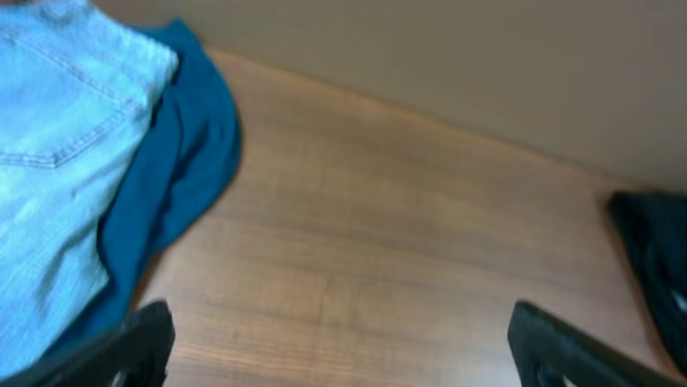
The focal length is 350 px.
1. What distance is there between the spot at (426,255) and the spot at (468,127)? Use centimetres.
24.2cm
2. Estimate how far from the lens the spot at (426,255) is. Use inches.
16.5in
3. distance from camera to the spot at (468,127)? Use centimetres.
55.1cm
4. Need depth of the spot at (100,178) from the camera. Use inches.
12.1in
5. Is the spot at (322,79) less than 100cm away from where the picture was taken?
yes
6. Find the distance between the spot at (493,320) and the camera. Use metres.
0.404m
